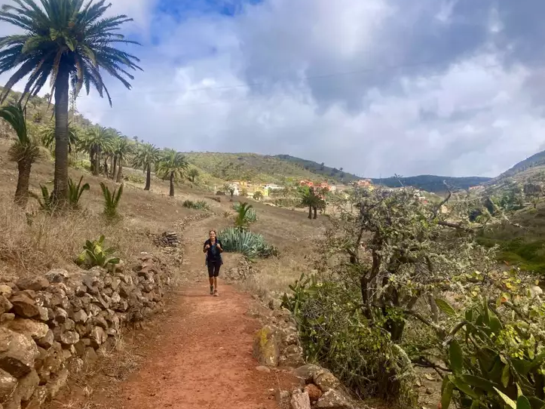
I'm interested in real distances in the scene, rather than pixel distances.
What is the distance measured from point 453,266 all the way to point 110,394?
4862 millimetres

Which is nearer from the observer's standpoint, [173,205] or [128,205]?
[128,205]

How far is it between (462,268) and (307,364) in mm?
2555

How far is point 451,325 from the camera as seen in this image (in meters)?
4.93

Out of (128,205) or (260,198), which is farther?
(260,198)

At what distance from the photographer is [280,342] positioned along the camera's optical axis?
638 cm

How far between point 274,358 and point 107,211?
11.1 metres

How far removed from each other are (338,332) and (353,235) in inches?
62.0

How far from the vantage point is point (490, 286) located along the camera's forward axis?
16.6 feet

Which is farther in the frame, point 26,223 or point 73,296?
point 26,223

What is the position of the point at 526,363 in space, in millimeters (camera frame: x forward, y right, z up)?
(3751, 2400, -1500)

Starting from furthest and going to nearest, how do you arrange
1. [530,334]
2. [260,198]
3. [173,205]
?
1. [260,198]
2. [173,205]
3. [530,334]

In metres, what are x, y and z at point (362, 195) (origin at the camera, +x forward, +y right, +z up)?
(6.46, 1.48, 0.14)

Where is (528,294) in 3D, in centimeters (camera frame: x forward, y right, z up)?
(427, 275, -97)

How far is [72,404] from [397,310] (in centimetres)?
451

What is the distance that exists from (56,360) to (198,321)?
400 centimetres

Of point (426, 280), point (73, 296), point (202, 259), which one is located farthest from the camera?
point (202, 259)

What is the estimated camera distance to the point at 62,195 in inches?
526

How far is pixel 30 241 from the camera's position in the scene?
17.4 ft

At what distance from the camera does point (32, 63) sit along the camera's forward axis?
13.8 meters

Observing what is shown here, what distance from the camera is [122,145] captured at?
50020mm

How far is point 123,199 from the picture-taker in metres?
32.6

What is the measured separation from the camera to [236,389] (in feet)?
16.4
